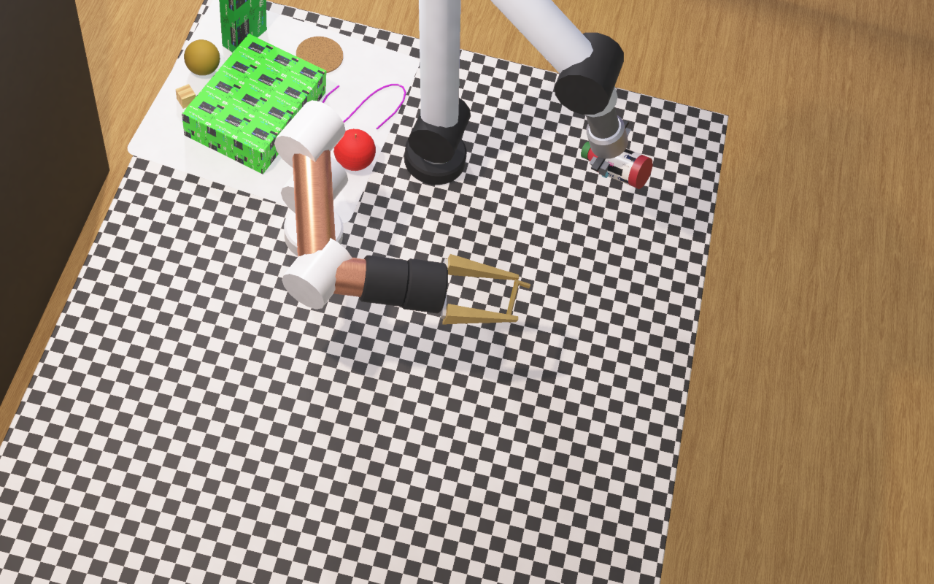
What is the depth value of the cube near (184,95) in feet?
7.8 ft.
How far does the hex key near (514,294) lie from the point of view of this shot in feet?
6.8 ft.
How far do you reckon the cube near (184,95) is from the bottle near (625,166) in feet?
2.7 ft.
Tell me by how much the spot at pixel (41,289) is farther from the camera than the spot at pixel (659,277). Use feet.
2.0 ft.
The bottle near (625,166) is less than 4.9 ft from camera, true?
No.
